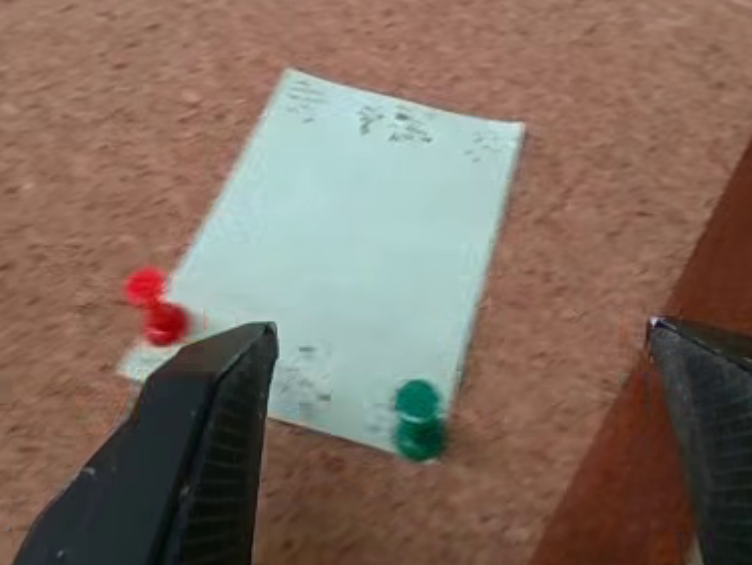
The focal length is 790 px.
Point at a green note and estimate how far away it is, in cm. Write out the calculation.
Location: (340, 264)
Opposite edges: (203, 225), (481, 296)
Span in the image = sqrt((481 - 203)^2 + (296 - 225)^2) = 287 px
Physical span ≈ 5.1 cm
Distance = focal length * physical span / span in the image = 790 * 5.1 / 287 = 14.0 cm
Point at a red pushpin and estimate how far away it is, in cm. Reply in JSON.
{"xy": [156, 310], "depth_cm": 12.2}
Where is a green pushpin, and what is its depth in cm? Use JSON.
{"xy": [417, 416], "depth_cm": 11.3}
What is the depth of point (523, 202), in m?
0.15
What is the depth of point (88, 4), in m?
0.18
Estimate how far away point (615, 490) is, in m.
0.11
